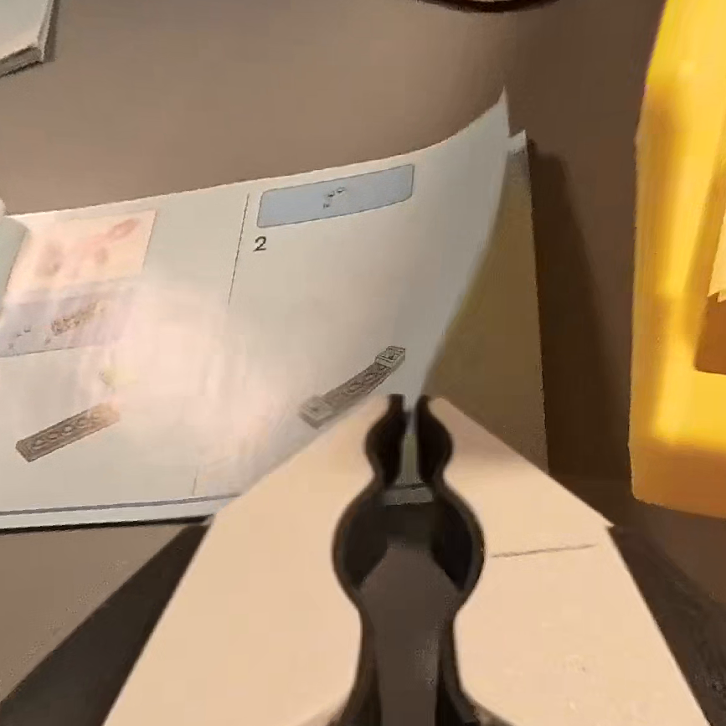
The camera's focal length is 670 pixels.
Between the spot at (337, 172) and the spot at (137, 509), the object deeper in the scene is the spot at (337, 172).
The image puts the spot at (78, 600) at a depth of 17.9 cm.
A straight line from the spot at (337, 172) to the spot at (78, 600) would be 15.8 cm long.
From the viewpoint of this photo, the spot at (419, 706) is 13.8 cm away.
